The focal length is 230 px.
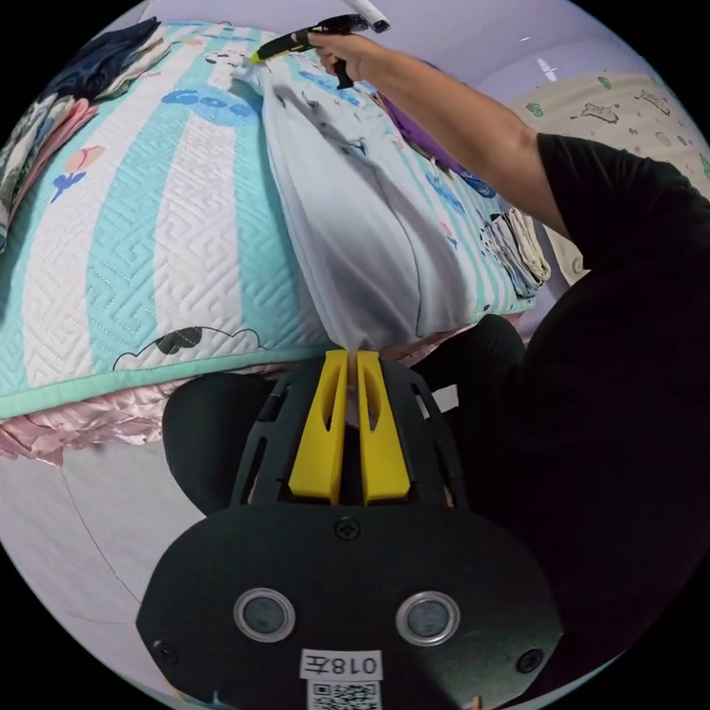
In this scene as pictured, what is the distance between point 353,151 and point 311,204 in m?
0.157

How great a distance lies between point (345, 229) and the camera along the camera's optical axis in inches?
8.91

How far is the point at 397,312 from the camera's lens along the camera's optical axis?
0.906 ft

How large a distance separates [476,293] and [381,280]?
0.309 meters

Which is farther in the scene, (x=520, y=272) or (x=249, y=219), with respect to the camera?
(x=520, y=272)

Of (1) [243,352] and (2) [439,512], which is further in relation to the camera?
(1) [243,352]

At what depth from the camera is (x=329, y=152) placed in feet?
0.760

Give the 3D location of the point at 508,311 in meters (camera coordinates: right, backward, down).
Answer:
(0.506, -0.654, -0.144)

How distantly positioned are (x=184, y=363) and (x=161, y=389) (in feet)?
0.119

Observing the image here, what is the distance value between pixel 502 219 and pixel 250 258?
2.743ft

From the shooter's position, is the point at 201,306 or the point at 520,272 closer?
the point at 201,306

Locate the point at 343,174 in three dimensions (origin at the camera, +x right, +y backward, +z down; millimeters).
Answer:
(-14, -240, -229)

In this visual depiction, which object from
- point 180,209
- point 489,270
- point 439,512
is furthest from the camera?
point 489,270

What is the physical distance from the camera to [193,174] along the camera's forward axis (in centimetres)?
13.8

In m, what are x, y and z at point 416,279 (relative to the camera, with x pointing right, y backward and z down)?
(0.083, -0.298, -0.102)

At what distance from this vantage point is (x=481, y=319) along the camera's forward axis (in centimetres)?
50.2

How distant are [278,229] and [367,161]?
0.217 metres

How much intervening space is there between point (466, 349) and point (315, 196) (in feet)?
1.420

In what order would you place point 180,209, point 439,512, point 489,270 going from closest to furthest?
point 439,512 → point 180,209 → point 489,270

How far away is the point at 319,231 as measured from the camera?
207mm

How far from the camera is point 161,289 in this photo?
126 millimetres

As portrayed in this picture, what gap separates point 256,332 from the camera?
182 mm

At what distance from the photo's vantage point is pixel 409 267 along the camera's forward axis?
0.288 metres
